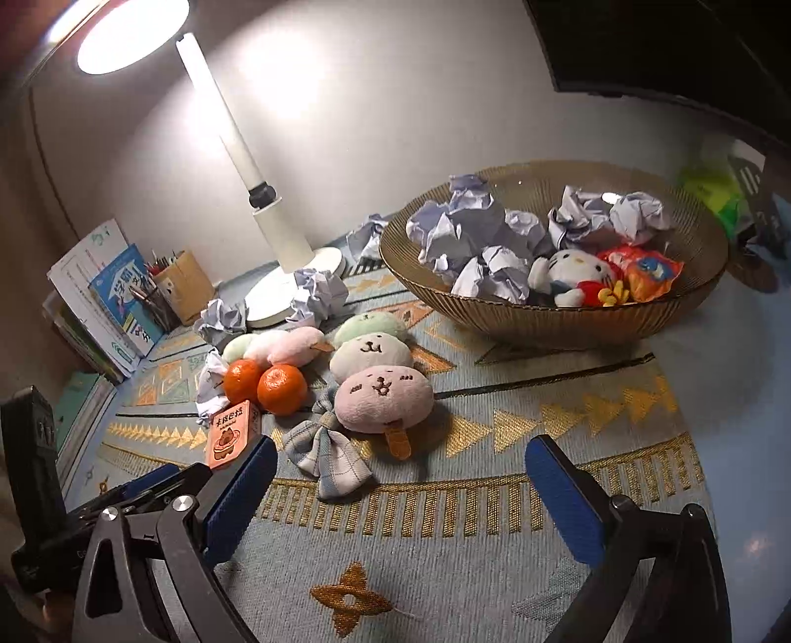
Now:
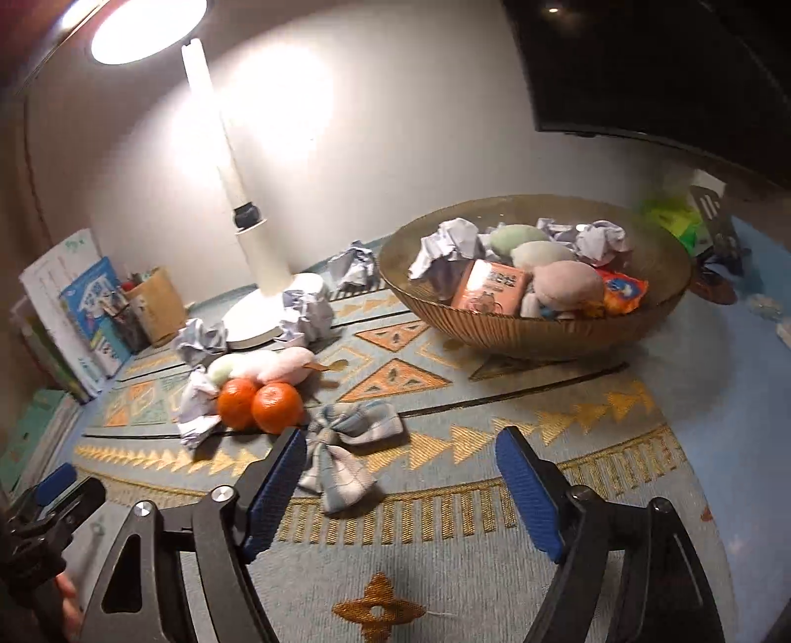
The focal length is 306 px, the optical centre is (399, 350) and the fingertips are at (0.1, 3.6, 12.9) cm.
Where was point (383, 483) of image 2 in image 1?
[375, 472]
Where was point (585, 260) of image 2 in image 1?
[618, 238]
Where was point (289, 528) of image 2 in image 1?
[283, 509]
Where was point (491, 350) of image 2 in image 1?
[498, 337]
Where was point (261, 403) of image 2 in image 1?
[265, 385]
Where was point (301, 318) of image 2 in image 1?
[311, 297]
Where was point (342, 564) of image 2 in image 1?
[324, 549]
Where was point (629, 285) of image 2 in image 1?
[661, 265]
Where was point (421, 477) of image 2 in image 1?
[411, 468]
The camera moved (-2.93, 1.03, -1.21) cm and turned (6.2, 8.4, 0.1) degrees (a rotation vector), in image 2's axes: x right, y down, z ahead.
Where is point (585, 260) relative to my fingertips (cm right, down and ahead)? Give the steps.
Same point in image 1: (618, 238)
Lens distortion: too large to triangulate
Depth ≈ 23.4 cm
Right of the camera ≈ 17.1 cm
Down from the camera ≈ -8.2 cm
From the fingertips = (right, down, depth) - fingertips = (17.1, -8.2, 23.4) - (0.1, 3.6, 12.9) = (17.0, -11.8, 10.5) cm
Between the fingers? no
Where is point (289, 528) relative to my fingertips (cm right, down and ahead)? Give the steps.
Same point in image 1: (283, 509)
Lens distortion: significant, but it mostly cancels in the depth
With the camera's turn undone = (283, 509) rotated by (-6.2, -8.4, -0.1) degrees = (218, 568)
Parallax in x = 218 - 289 = -71 px
Pixels from centre = 218 - 399 = -181 px
Depth = (focal length * move right - pixels from centre * move ahead) / parallax = (306 * (-2.93) - (-181) * (-1.21)) / (-71) = (-896.58 - 219.01) / (-71) = -1115.59 / (-71) = 15.7 cm
Right of the camera ≈ -6.8 cm
Down from the camera ≈ 11.0 cm
From the fingertips = (right, down, depth) - fingertips = (-6.8, 11.0, 15.7) - (0.1, 3.6, 12.9) = (-6.9, 7.4, 2.8) cm
Between the fingers? no
